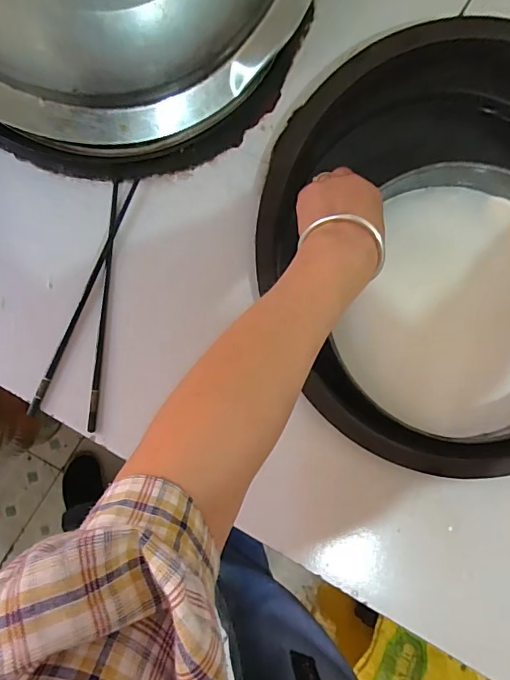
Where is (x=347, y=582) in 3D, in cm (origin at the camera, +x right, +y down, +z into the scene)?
(9.1, 23.8, 43.9)

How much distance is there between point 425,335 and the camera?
532 mm

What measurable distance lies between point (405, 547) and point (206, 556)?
318 mm

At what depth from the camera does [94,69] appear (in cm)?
39.4

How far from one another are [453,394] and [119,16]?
1.533 feet

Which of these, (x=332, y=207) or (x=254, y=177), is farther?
(x=254, y=177)

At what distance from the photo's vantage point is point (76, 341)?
0.420 metres

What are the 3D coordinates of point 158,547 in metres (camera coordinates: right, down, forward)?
(-0.034, 0.073, 0.155)

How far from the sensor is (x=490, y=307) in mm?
538

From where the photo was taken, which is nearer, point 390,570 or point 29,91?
point 29,91

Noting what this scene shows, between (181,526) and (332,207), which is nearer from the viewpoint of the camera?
(181,526)

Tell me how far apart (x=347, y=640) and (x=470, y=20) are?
1.145 metres

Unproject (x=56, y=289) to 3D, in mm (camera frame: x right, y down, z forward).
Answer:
(-182, -45, 423)

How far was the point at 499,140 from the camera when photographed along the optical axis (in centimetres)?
55.4

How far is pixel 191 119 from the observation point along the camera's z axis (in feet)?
1.447

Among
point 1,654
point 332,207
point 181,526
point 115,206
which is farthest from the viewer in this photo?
point 115,206

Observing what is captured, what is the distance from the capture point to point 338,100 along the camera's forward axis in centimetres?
45.9

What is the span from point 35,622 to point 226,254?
14.15 inches

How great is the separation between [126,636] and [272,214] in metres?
0.364

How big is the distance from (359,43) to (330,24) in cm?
3.3

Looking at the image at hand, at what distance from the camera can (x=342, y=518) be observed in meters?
0.444

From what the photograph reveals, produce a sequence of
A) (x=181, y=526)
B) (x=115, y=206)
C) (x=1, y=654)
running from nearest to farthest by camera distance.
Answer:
(x=1, y=654) < (x=181, y=526) < (x=115, y=206)

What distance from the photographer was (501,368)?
525 millimetres
